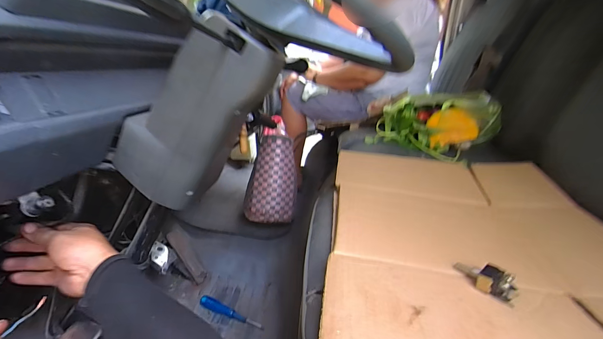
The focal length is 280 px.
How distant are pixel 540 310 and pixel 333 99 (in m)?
1.034

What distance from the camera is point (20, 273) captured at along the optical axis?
401 mm

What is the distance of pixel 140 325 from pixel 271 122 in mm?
483

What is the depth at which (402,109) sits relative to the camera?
27.43 inches

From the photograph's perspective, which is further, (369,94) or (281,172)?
(369,94)

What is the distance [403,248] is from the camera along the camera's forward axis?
1.181 feet

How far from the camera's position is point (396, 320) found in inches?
9.77

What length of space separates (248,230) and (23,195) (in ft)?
2.407

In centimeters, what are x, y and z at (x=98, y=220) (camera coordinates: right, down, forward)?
(-40.4, 10.2, 55.4)

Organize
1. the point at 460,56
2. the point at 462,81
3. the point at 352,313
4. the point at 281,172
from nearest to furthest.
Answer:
the point at 352,313 → the point at 281,172 → the point at 462,81 → the point at 460,56

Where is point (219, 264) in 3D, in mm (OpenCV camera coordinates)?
(-255, 298, 869)

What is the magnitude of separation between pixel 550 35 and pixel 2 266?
3.987 ft

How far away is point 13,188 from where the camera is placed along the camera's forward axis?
29.1cm

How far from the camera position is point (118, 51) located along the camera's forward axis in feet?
1.213

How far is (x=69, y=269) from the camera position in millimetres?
372

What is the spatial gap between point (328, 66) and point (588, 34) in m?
0.831

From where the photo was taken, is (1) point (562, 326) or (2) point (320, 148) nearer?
(1) point (562, 326)

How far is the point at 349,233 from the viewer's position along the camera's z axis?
1.232 feet

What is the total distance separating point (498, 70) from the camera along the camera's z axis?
868mm

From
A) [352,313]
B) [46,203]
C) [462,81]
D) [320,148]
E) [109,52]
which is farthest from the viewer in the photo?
[320,148]

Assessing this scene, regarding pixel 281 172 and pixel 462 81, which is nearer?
pixel 281 172

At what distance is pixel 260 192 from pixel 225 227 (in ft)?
0.663

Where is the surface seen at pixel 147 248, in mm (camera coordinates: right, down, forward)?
(-301, 154, 542)
